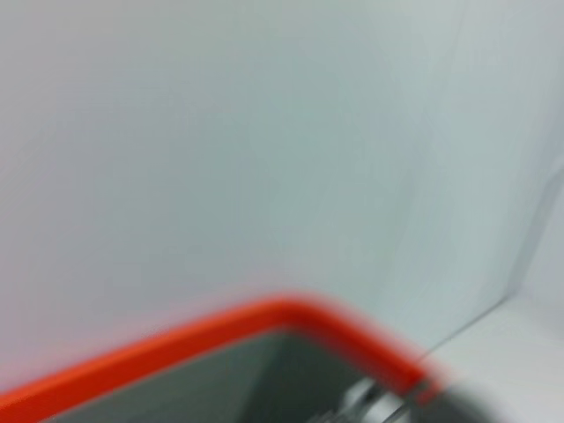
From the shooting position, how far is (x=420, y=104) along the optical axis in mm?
467

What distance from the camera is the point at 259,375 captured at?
1.405ft

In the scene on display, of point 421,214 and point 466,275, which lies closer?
point 421,214

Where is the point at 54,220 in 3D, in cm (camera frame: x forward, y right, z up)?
(27.7, -11.4, -0.3)

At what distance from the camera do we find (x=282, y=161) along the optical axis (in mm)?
375

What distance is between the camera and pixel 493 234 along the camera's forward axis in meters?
0.72

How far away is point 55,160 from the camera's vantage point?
263 millimetres

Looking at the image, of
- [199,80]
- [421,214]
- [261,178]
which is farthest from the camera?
[421,214]

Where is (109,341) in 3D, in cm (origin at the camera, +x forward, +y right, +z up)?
(33.9, -10.5, -7.9)

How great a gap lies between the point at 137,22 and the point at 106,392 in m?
0.22

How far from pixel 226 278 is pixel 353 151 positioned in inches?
5.65

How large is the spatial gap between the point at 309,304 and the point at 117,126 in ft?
0.78

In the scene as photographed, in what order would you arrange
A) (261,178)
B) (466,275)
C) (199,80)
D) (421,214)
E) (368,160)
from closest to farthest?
(199,80) → (261,178) → (368,160) → (421,214) → (466,275)

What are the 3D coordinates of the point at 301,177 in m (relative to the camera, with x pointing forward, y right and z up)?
(0.397, 0.019, 0.028)

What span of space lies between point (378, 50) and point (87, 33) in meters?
0.22

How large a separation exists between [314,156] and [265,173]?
48 millimetres

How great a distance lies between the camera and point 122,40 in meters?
0.26

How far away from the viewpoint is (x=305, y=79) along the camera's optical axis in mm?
354

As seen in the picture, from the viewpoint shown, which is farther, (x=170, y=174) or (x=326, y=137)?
(x=326, y=137)

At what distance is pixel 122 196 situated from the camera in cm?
29.9

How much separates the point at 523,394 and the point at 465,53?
46.9 cm

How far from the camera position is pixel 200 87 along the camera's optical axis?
301 millimetres

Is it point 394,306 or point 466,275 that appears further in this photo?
point 466,275
